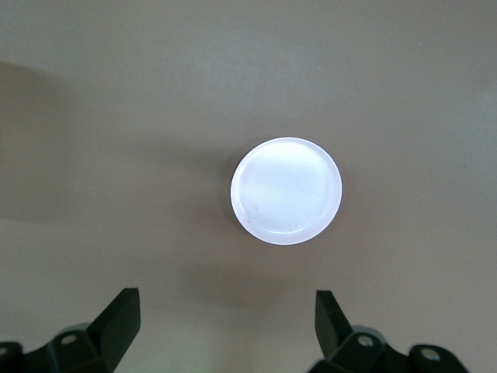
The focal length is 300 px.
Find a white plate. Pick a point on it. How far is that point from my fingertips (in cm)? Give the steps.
Where the fingertips would meet: pixel (230, 297), depth ~ 16.4 cm
White plate: pixel (287, 182), depth ~ 50.7 cm
Forward = object depth - fingertip depth = 50.7 - 16.4 = 34.3 cm
Right of the fingertips ~ 7.3 cm
Down from the fingertips ~ -6.9 cm
Distance = sqrt(forward**2 + right**2 + down**2) = sqrt(34.3**2 + 7.3**2 + (-6.9)**2) = 35.7 cm
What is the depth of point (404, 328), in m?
0.592
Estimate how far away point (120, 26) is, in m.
0.448
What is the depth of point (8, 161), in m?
0.496
